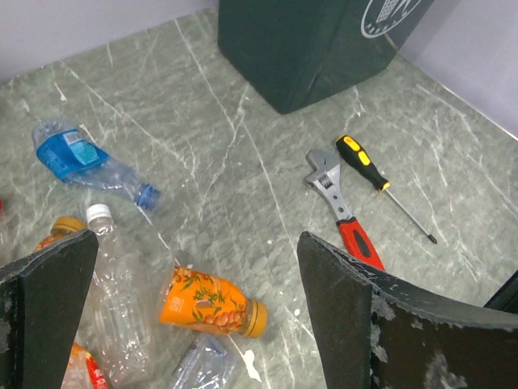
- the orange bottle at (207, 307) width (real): 0.056 metres
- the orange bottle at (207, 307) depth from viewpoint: 0.352 metres
